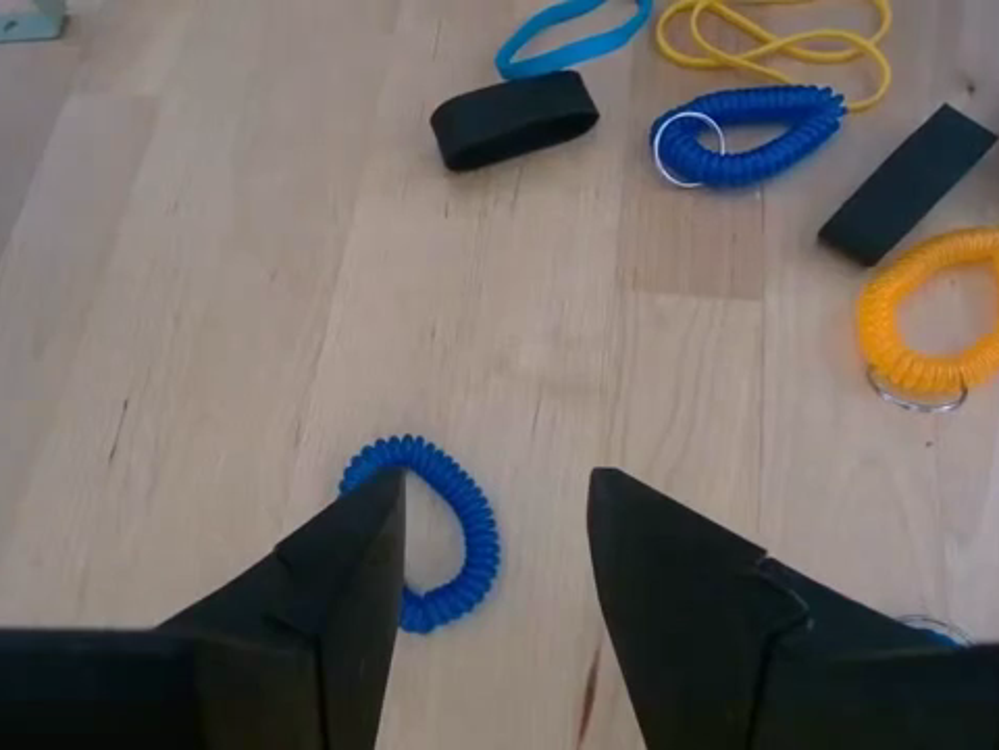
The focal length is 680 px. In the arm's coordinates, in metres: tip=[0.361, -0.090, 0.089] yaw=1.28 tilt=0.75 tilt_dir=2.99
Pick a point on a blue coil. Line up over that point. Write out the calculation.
Blue coil: at (433, 607)
Spot straight below the gripper: (510, 570)
Error right in the picture: about -0.022 m
Error up in the picture: about -0.011 m
Picture right, in the arm's axes = (cos(yaw), sin(yaw)) = (cos(1.28), sin(1.28)) = (0.287, 0.958)
Picture up, in the arm's axes = (-sin(yaw), cos(yaw)) = (-0.958, 0.287)
Move = error right * picture right + error up * picture up = -0.022 * (0.287, 0.958) + (-0.011) * (-0.958, 0.287) = (0.004, -0.024) m
Goal = tip + move = (0.361, -0.090) + (0.004, -0.024) = (0.365, -0.114) m
Distance to move = sqrt(0.004^2 + (-0.024)^2) = 0.024 m
Lined up already (within 0.02 m)? 0.024 >= 0.02, so no
